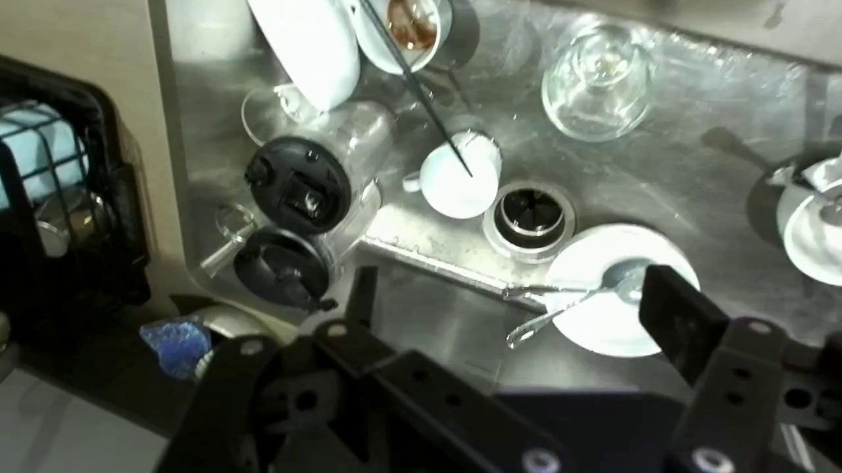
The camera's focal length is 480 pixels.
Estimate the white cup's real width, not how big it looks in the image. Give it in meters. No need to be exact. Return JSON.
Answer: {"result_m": 0.09}
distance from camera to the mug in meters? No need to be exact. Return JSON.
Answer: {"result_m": 0.50}
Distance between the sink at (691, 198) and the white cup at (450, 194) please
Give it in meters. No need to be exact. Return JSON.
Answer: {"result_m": 0.27}
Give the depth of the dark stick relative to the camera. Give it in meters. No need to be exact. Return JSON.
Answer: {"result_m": 0.56}
